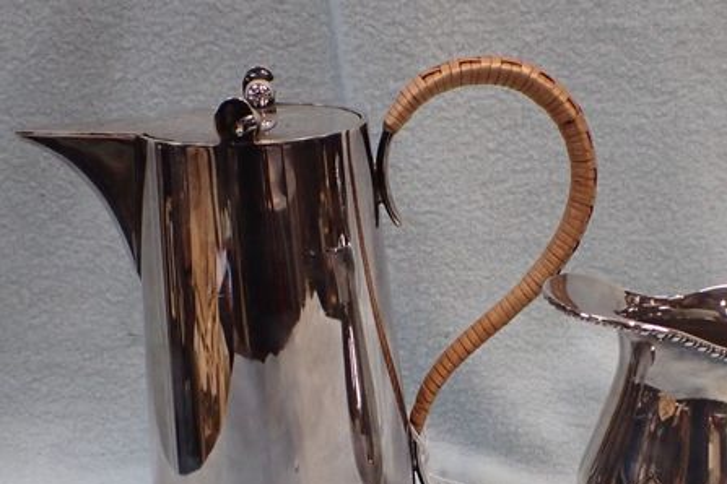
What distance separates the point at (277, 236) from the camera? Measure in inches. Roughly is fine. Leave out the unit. 21
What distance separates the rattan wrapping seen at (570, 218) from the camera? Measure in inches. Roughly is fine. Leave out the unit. 23
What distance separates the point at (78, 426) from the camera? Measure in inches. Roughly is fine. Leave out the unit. 29
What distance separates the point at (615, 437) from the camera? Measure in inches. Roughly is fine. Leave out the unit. 23
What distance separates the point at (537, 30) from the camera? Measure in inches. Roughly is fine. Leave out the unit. 27
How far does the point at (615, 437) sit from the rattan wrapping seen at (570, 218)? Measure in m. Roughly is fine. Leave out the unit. 0.07
